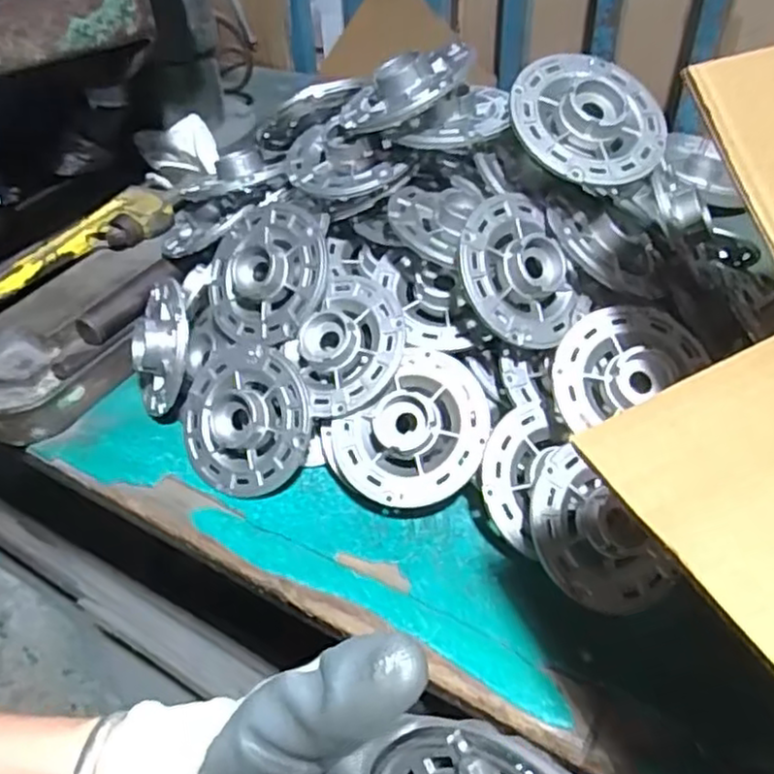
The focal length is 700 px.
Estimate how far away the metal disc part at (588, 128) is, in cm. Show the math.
Edge pixels: (511, 122), (666, 122)
True size ≈ 10.7 cm
Size in the image = 666 - 511 = 155 px
Distance = focal length × true size / size in the image = 700 × 10.7 / 155 = 48.3 cm
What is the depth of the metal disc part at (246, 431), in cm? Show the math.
Edge pixels: (246, 345), (246, 498)
True size ≈ 11.4 cm
Size in the image = 498 - 345 = 153 px
Distance = focal length × true size / size in the image = 700 × 11.4 / 153 = 52.2 cm
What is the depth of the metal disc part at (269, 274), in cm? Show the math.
Edge pixels: (274, 203), (274, 346)
True size ≈ 11.0 cm
Size in the image = 346 - 203 = 143 px
Distance = focal length × true size / size in the image = 700 × 11.0 / 143 = 53.8 cm
